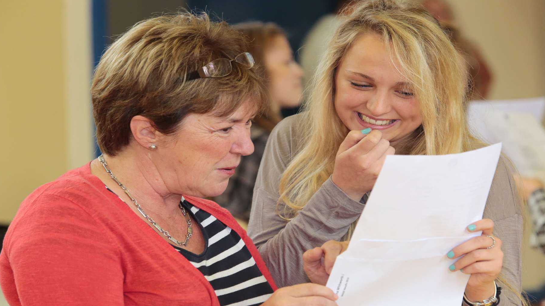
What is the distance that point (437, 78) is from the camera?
2.99m

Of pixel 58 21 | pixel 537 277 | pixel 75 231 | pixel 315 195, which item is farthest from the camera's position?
pixel 537 277

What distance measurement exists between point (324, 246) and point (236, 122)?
1.17 ft

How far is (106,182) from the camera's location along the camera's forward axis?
2.41m

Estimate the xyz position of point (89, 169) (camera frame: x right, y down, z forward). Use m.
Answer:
(-0.39, 0.03, 2.46)

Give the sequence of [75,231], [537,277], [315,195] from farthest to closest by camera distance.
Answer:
[537,277]
[315,195]
[75,231]

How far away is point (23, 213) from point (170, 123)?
370 millimetres

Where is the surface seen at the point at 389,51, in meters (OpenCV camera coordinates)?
(0.30, -0.26, 2.90)

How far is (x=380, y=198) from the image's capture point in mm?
2056

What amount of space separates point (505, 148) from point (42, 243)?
3.78 metres

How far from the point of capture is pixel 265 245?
123 inches

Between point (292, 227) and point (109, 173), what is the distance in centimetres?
62

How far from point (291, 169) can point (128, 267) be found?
116 cm

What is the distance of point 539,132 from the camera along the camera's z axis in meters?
5.40

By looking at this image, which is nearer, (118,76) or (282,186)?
(118,76)

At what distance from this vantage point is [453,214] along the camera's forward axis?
2.19 meters

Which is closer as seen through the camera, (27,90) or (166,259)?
(166,259)

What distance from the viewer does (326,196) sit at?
9.21 feet

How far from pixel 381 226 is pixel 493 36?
6.62 metres

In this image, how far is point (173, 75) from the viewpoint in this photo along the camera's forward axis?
2.29 m

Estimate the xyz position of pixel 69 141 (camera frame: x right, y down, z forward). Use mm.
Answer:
(-1065, -63, 5997)

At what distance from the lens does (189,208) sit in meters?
2.86

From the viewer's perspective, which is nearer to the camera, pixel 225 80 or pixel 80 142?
pixel 225 80
